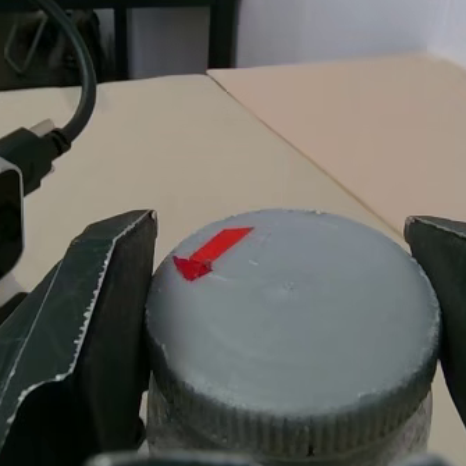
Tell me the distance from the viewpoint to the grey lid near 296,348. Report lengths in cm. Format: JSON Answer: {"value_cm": 8}
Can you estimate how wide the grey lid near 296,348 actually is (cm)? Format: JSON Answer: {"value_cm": 4}
